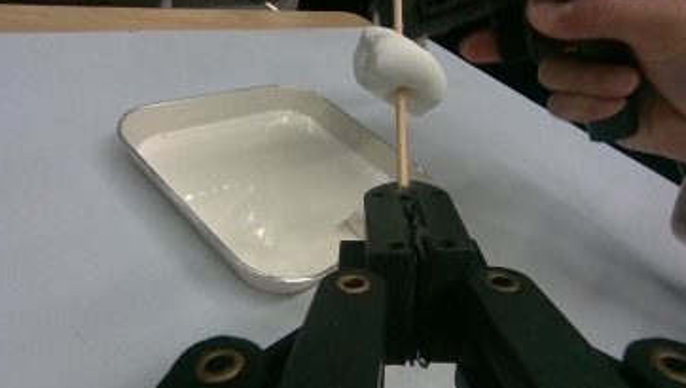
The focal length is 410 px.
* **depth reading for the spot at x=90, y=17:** 39.4 centimetres
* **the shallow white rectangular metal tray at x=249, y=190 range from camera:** 24.2 centimetres
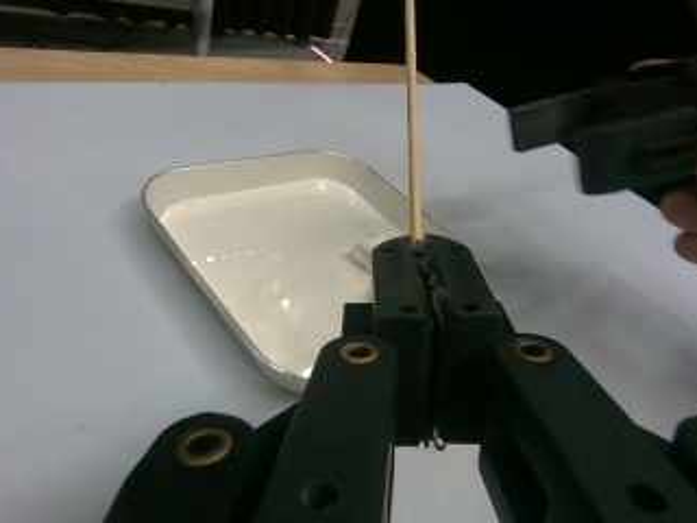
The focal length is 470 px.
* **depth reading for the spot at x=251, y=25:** 222.2 centimetres
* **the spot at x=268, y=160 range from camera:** 29.2 centimetres
